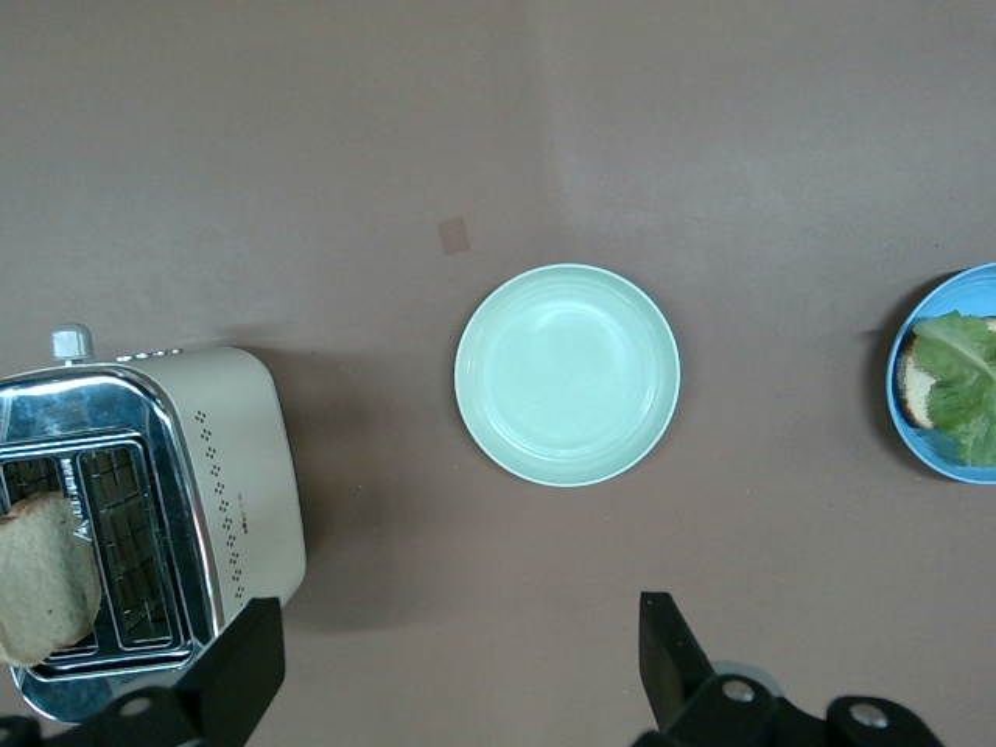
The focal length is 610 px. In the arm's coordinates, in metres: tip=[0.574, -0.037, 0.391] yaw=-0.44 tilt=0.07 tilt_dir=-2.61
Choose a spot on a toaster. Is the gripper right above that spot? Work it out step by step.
Toaster: pixel (164, 450)
Spot straight below the gripper: (508, 386)
Error right in the picture ≈ -0.218 m
Error up in the picture ≈ -0.012 m
Picture right, in the arm's axes = (cos(yaw), sin(yaw)) = (cos(-0.44), sin(-0.44)) = (0.905, -0.426)
Picture up, in the arm's axes = (-sin(yaw), cos(yaw)) = (0.426, 0.905)
Move = error right · picture right + error up · picture up = -0.218 · (0.905, -0.426) + (-0.012) · (0.426, 0.905) = (-0.202, 0.082) m
Target = tip + move = (0.574, -0.037) + (-0.202, 0.082) = (0.372, 0.045) m
Distance to move = √((-0.202)² + 0.082²) = 0.218 m
Lined up (within 0.02 m)? 0.218 ≥ 0.02, so no
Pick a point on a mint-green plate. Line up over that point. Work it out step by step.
Mint-green plate: pixel (568, 369)
Spot straight below the gripper: (508, 386)
Error right in the picture ≈ 0.054 m
Error up in the picture ≈ 0.013 m
Picture right, in the arm's axes = (cos(yaw), sin(yaw)) = (cos(-0.44), sin(-0.44)) = (0.905, -0.426)
Picture up, in the arm's axes = (-sin(yaw), cos(yaw)) = (0.426, 0.905)
Move = error right · picture right + error up · picture up = 0.054 · (0.905, -0.426) + 0.013 · (0.426, 0.905) = (0.054, -0.011) m
Target = tip + move = (0.574, -0.037) + (0.054, -0.011) = (0.628, -0.048) m
Distance to move = √(0.054² + (-0.011)²) = 0.055 m
Lined up already (within 0.02 m)? 0.055 ≥ 0.02, so no
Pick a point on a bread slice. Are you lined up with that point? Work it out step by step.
Bread slice: pixel (50, 576)
Spot straight below the gripper: (508, 386)
Error right in the picture ≈ -0.299 m
Error up in the picture ≈ -0.095 m
Picture right, in the arm's axes = (cos(yaw), sin(yaw)) = (cos(-0.44), sin(-0.44)) = (0.905, -0.426)
Picture up, in the arm's axes = (-sin(yaw), cos(yaw)) = (0.426, 0.905)
Move = error right · picture right + error up · picture up = -0.299 · (0.905, -0.426) + (-0.095) · (0.426, 0.905) = (-0.311, 0.041) m
Target = tip + move = (0.574, -0.037) + (-0.311, 0.041) = (0.263, 0.004) m
Distance to move = √((-0.311)² + 0.041²) = 0.314 m
Lined up (within 0.02 m)? 0.314 ≥ 0.02, so no
